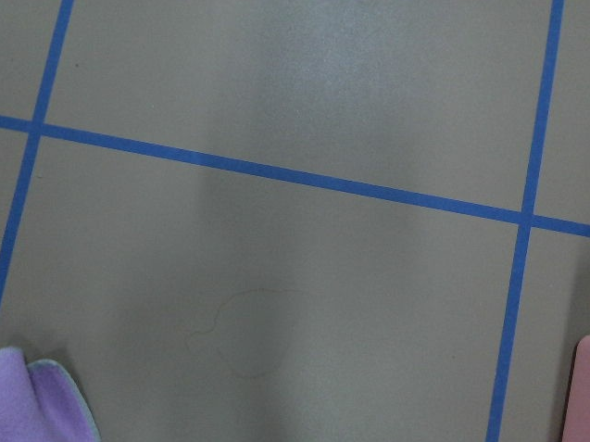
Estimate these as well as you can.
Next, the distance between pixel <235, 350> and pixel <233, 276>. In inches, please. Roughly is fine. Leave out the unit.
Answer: 2
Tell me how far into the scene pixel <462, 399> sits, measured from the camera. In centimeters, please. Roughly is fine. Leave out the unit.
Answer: 33
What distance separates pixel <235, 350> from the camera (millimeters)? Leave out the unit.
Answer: 332
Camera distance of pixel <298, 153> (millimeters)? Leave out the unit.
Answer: 342
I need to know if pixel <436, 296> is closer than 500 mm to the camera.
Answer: yep
